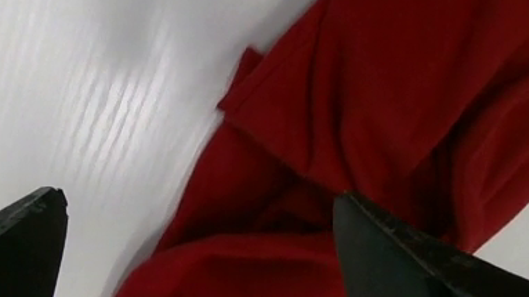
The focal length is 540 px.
forward gap from fingertips along the gripper's axis to the red cloth @ (384, 116) = 5 centimetres
the red cloth @ (384, 116) lateral side relative to the gripper = right
